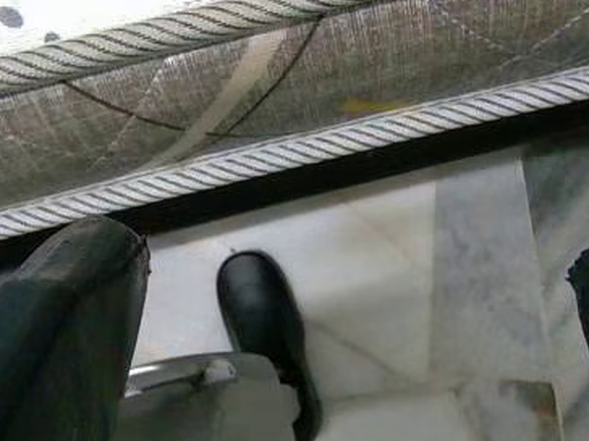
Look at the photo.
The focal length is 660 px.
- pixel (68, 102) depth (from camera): 204 millimetres
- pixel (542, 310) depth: 645 millimetres
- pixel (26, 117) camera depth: 206 millimetres
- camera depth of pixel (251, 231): 639 millimetres
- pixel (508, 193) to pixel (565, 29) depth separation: 419 millimetres
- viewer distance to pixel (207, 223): 635 millimetres
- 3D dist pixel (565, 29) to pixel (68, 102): 163 millimetres
